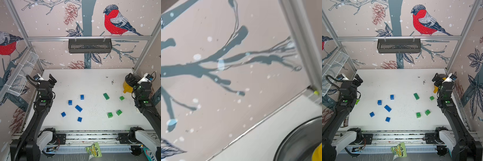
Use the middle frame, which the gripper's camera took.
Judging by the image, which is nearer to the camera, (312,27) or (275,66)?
(312,27)

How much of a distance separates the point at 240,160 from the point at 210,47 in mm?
282

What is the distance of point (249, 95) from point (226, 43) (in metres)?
0.156

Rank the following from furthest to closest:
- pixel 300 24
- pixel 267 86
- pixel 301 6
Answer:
pixel 267 86, pixel 300 24, pixel 301 6

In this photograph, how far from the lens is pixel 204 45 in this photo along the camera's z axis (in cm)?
49.1

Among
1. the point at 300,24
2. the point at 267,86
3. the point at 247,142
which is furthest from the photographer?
the point at 267,86

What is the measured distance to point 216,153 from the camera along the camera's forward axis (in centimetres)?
59.0

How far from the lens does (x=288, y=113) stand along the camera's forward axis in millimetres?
553

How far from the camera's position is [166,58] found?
0.471 meters

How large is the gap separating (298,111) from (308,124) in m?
0.222

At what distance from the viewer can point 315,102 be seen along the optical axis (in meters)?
0.545

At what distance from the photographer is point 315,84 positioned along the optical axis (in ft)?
1.934

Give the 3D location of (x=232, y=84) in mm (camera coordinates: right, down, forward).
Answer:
(-28, 11, 545)

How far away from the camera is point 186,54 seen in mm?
484

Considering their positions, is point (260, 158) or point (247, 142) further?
point (247, 142)

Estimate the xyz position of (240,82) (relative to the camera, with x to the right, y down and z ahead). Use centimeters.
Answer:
(-0.5, 0.6, 55.1)

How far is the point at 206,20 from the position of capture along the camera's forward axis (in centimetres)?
47.4

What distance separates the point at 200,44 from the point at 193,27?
0.130ft

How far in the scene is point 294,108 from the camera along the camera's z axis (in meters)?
0.556

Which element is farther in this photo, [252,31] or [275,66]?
[275,66]

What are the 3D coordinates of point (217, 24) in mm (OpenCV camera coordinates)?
(-62, -125, 486)

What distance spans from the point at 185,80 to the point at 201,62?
6.2cm

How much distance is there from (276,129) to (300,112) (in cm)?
7.4
